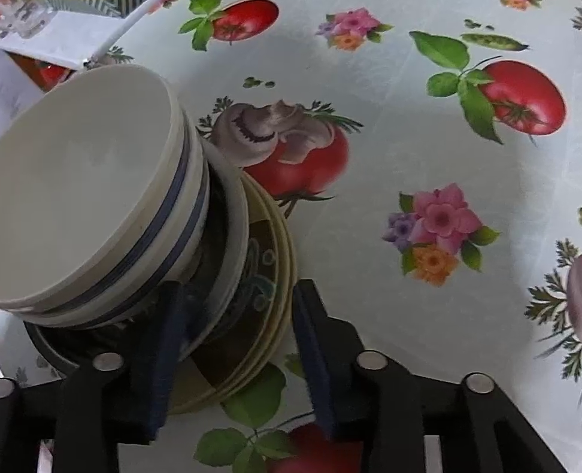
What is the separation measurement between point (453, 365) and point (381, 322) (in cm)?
4.3

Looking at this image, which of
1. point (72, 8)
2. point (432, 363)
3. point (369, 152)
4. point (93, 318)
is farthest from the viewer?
point (72, 8)

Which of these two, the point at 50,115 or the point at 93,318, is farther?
the point at 50,115

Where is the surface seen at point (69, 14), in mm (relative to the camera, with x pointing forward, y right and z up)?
(430, -344, 351)

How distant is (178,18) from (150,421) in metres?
0.377

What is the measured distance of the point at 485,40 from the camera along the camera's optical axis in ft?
0.733

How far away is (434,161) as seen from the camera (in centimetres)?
19.8

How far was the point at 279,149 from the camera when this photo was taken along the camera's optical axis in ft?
0.736

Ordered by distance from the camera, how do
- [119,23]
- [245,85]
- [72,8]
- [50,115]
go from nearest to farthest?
[50,115] < [245,85] < [119,23] < [72,8]

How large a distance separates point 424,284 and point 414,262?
0.012 m

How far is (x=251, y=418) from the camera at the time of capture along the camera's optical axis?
167 millimetres

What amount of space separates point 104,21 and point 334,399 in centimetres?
50.0

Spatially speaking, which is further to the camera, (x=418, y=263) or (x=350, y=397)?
(x=418, y=263)

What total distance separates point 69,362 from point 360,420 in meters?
0.121

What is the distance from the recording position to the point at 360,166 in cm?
20.7

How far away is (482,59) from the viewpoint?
0.217 metres

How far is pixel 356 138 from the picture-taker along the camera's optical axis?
0.216 m

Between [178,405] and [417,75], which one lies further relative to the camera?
[417,75]

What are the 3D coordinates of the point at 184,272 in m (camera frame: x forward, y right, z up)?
(0.128, -0.038, -0.013)

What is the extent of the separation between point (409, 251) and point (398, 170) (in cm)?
4.8

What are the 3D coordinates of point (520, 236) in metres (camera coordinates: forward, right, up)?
(0.170, 0.123, -0.004)

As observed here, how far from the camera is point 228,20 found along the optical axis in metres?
0.296

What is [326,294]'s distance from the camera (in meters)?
0.184
